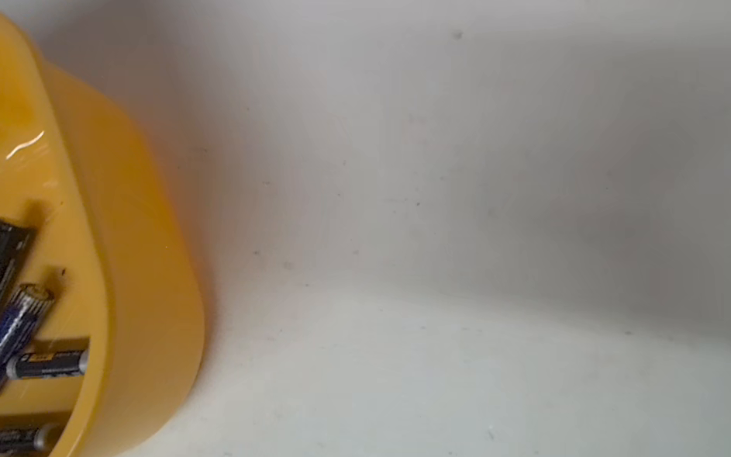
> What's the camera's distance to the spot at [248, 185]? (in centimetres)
22.7 centimetres
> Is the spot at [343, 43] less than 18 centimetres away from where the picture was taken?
no
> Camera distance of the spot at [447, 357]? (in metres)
0.191 metres
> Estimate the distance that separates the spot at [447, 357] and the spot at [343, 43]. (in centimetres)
12.8 centimetres
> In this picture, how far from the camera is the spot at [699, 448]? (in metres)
0.161 metres
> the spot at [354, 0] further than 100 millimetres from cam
yes
